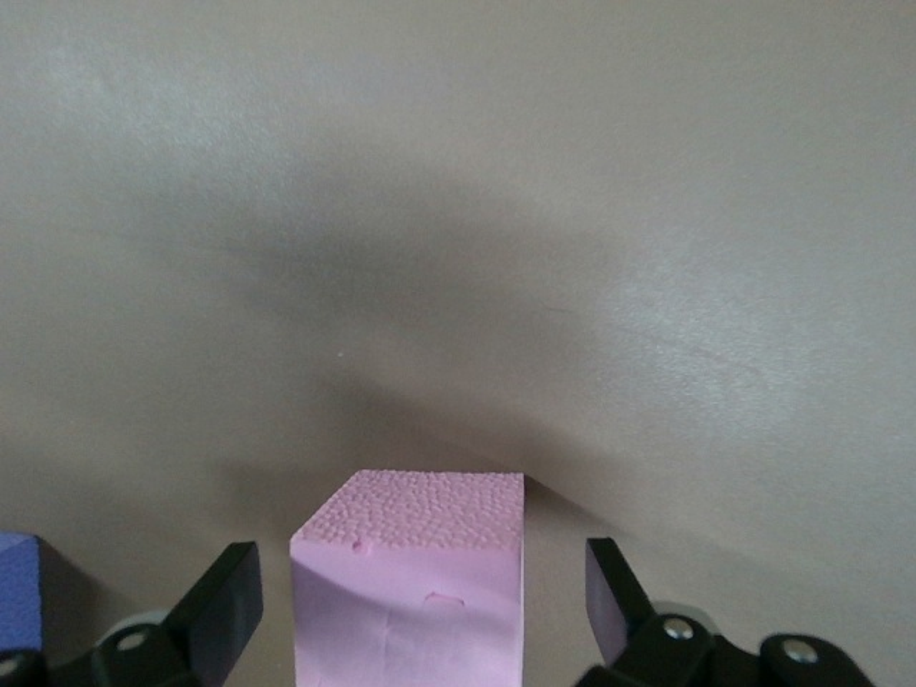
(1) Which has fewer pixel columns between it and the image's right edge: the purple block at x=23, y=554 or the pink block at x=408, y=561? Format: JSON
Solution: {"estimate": "the pink block"}
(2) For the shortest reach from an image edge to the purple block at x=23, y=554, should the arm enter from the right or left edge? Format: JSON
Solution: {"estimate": "left"}
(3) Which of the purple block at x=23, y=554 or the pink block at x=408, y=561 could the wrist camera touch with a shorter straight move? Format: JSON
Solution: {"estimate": "the pink block"}
